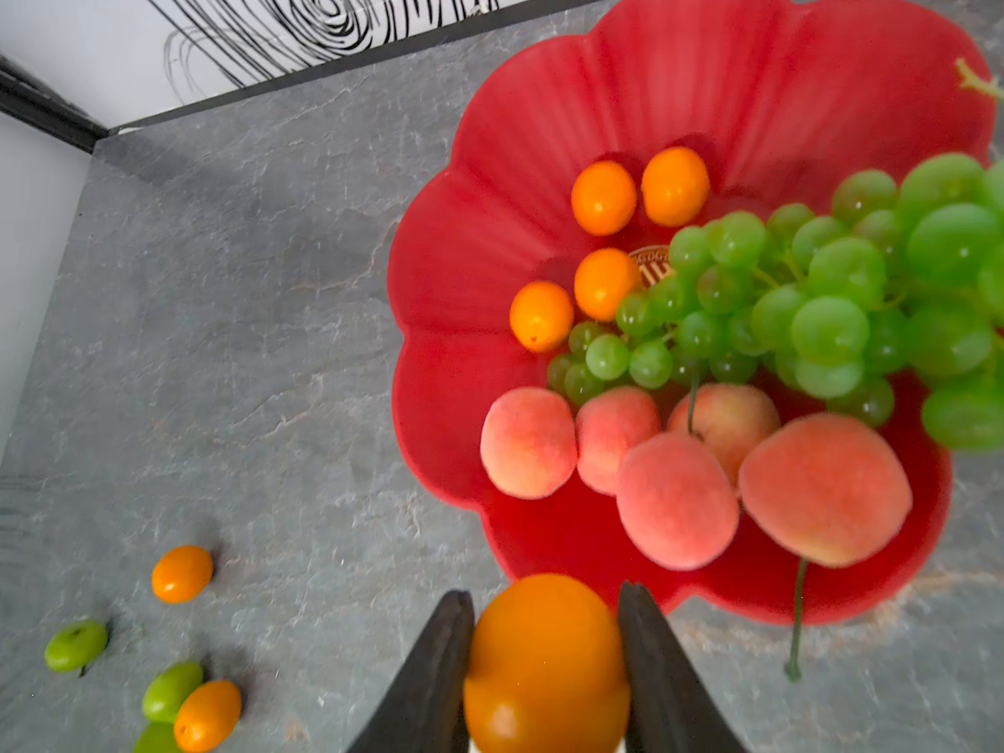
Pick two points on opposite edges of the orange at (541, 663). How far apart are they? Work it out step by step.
Real size ≈ 2.7 cm
Opposite edges: (469, 663), (624, 663)
Size in pixels = 624 − 469 = 155 px
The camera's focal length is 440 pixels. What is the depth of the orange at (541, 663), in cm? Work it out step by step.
Depth = focal length × real size ÷ size in pixels = 440 × 2.7 ÷ 155 = 7.7 cm
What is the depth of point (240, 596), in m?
0.296
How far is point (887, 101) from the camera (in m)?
0.164
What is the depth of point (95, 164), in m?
0.511
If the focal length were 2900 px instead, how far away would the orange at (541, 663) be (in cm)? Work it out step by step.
Depth = focal length × real size ÷ size in pixels = 2900 × 2.7 ÷ 155 = 50.5 cm
